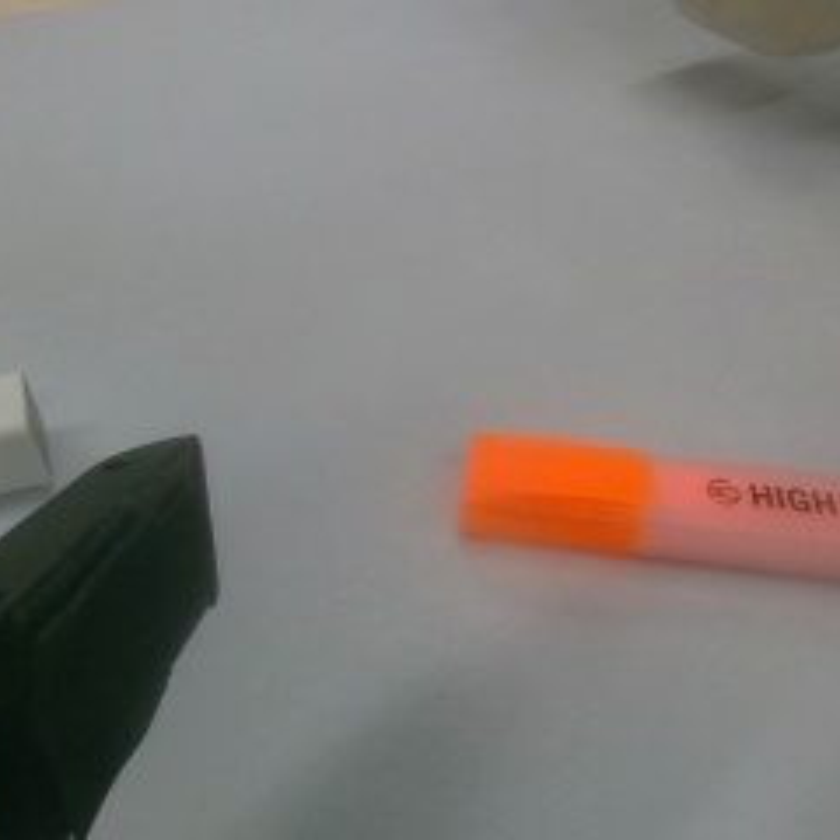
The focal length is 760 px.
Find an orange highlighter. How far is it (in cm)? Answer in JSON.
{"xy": [561, 495], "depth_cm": 16.4}
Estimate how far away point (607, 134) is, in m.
0.316
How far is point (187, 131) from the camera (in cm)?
28.7
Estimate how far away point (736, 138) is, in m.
0.325
